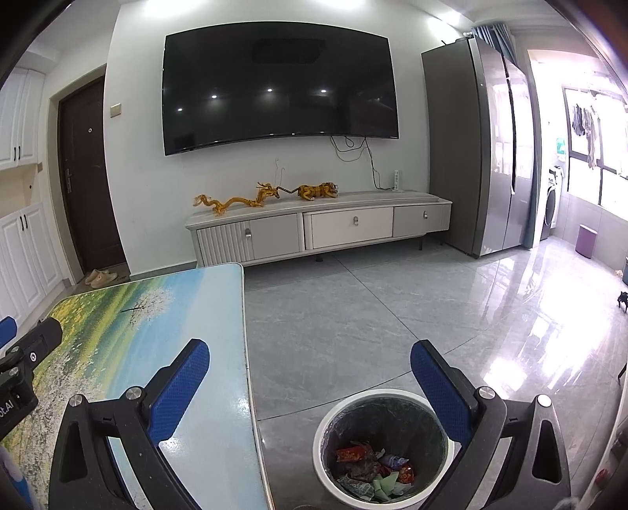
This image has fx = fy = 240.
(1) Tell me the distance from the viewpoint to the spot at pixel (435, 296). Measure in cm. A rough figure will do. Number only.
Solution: 116
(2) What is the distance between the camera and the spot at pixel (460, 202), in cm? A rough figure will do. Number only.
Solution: 154
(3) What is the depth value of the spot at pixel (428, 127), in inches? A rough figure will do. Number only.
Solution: 62
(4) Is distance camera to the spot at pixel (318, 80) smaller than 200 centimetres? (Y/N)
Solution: Y
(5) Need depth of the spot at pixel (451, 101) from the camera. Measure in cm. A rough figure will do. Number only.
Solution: 124
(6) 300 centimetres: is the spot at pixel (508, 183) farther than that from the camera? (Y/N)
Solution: N
